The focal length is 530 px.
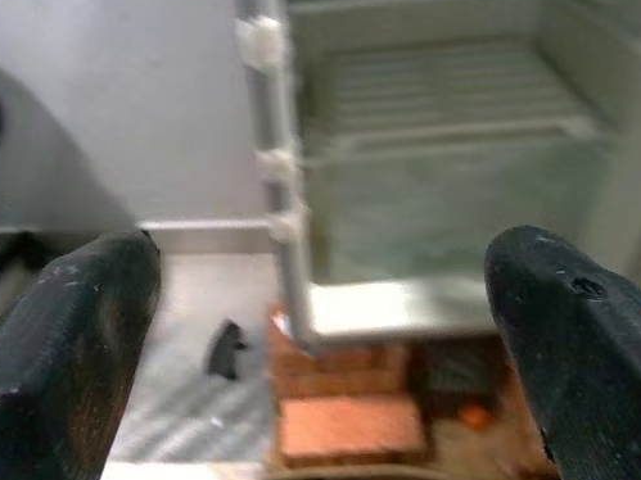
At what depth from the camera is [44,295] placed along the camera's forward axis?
0.224 ft

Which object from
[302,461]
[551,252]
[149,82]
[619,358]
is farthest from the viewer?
[149,82]

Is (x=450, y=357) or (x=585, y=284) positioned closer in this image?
(x=585, y=284)

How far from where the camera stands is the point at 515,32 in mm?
819

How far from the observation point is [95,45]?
2.923ft

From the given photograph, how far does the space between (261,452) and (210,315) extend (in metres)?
0.316

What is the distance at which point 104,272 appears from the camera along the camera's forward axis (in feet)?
0.248

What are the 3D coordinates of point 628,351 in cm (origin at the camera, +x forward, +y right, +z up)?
(6.5, 3.8, -1.4)

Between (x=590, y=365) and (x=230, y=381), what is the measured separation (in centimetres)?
93.4

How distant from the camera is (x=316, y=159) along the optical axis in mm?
620

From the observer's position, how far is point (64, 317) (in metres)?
0.065

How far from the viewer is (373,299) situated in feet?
2.492

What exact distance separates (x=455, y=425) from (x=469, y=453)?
0.049 m

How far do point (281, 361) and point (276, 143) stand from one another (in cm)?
39.3

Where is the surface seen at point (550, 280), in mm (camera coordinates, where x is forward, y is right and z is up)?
(81, 35, -6)

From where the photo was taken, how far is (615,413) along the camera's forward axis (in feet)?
0.220

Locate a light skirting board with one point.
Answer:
(206, 236)

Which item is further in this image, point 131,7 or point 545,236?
point 131,7
